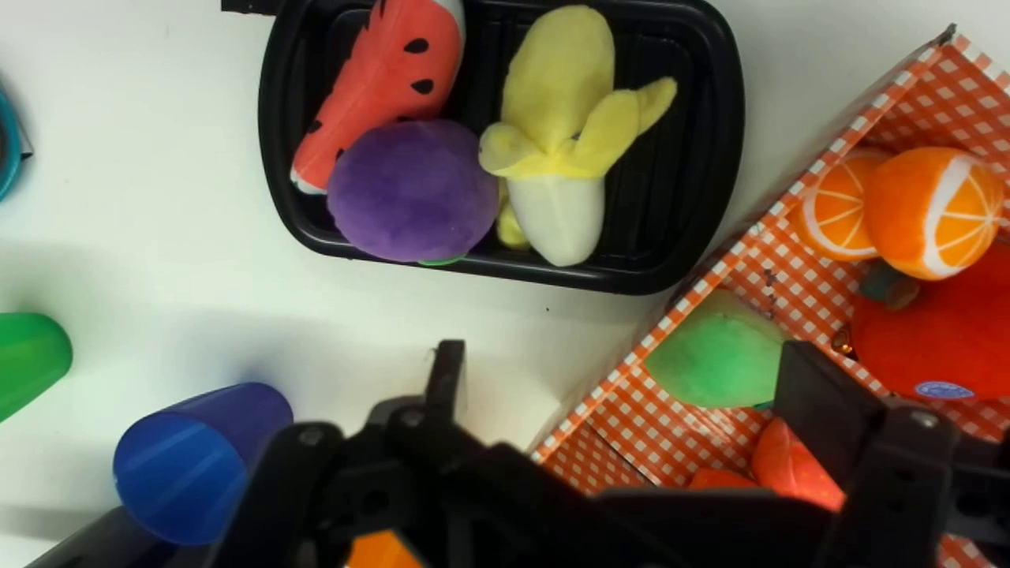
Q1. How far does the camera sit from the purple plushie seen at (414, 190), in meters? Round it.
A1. Approximately 0.27m

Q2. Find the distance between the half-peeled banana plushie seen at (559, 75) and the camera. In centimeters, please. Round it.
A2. Approximately 27cm

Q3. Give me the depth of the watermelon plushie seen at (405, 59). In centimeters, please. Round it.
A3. Approximately 28cm

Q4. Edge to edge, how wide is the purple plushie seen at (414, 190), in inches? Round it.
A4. Approximately 3in

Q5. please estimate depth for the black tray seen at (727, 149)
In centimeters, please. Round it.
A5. Approximately 30cm

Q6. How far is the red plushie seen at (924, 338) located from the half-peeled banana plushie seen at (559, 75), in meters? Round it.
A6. Approximately 0.21m

